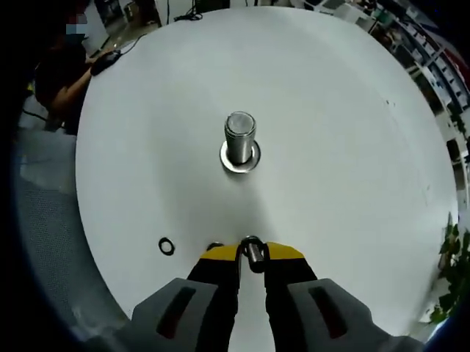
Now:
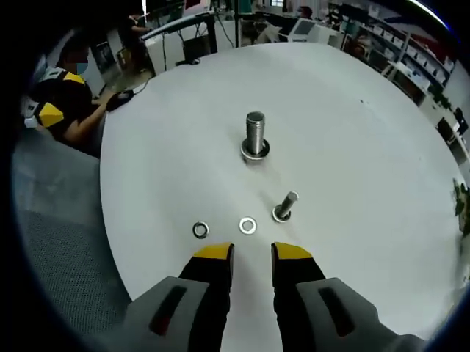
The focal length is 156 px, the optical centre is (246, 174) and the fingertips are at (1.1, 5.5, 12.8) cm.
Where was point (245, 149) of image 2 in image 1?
[227, 159]
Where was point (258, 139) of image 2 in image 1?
[244, 149]
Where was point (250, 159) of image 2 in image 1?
[232, 171]
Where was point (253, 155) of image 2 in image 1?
[237, 166]
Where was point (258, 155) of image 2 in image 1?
[244, 165]
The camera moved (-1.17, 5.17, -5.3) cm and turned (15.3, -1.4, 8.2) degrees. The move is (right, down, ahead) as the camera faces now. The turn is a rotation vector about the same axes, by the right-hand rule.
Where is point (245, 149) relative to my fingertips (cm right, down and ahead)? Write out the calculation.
Same point in image 1: (227, 159)
Lens distortion: small
Corrected for the turn = (227, 159) rotated by (-15.3, 1.4, -8.2) degrees = (232, 203)
Shift in y = 203 - 149 = 54 px
Pixels from centre = 203 - 174 = 29 px
Depth = (focal length * move down - pixels from centre * move ahead) / shift = (156 * 5.17 - 29 * (-5.3)) / 54 = (806.52 - (-153.7)) / 54 = 960.22 / 54 = 17.8 cm
Right of the camera = (x - centre x) * depth / focal length = (245 - 246) * 17.8 / 156 = -0.1 cm
Down from the camera = (y - centre y) * depth / focal length = (149 - 174) * 17.8 / 156 = -2.9 cm
From the fingertips = (right, down, depth) - fingertips = (-0.1, -2.9, 17.8) - (1.1, 5.5, 12.8) = (-1.2, -8.4, 5.0) cm
Would closing now pinch that exact spot? no
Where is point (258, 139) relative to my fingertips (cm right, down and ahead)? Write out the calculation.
Same point in image 1: (244, 149)
Lens distortion: small
Corrected for the turn = (244, 149) rotated by (-15.3, 1.4, -8.2) degrees = (247, 191)
Shift in y = 191 - 139 = 52 px
Pixels from centre = 191 - 174 = 17 px
Depth = (focal length * move down - pixels from centre * move ahead) / shift = (156 * 5.17 - 17 * (-5.3)) / 52 = (806.52 - (-90.1)) / 52 = 896.62 / 52 = 17.2 cm
Right of the camera = (x - centre x) * depth / focal length = (258 - 246) * 17.2 / 156 = 1.3 cm
Down from the camera = (y - centre y) * depth / focal length = (139 - 174) * 17.2 / 156 = -3.9 cm
From the fingertips = (right, down, depth) - fingertips = (1.3, -3.9, 17.2) - (1.1, 5.5, 12.8) = (0.2, -9.4, 4.4) cm
Would closing now pinch that exact spot? no
